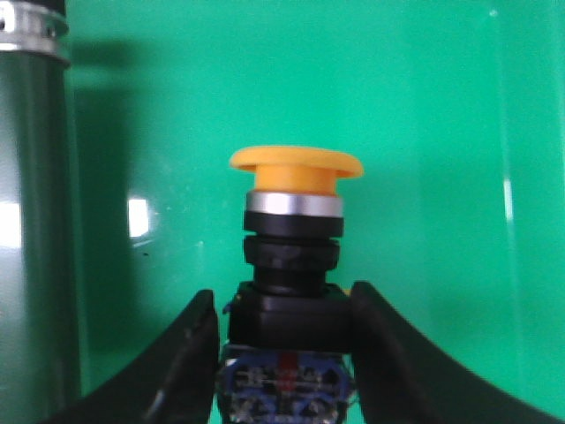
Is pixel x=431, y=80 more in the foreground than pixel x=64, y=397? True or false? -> False.
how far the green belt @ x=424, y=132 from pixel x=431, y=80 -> 22 mm
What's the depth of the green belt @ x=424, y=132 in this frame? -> It's 180 mm away.
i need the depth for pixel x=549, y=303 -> I'd say 172 mm.
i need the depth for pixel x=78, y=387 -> The depth is 129 mm.
